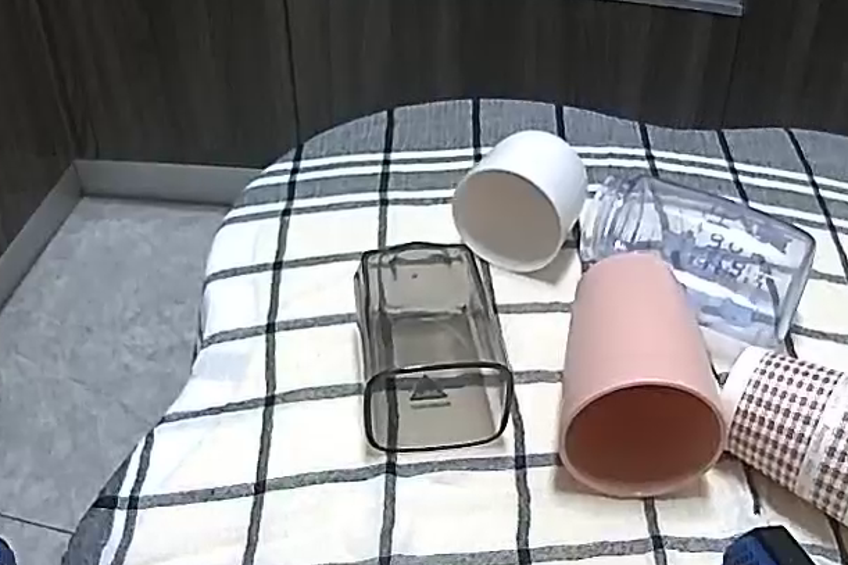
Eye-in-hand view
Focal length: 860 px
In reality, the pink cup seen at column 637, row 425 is seven centimetres wide.
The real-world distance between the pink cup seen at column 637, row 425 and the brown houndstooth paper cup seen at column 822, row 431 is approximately nine centimetres.
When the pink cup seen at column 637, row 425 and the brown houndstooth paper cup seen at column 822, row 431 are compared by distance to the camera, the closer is the brown houndstooth paper cup.
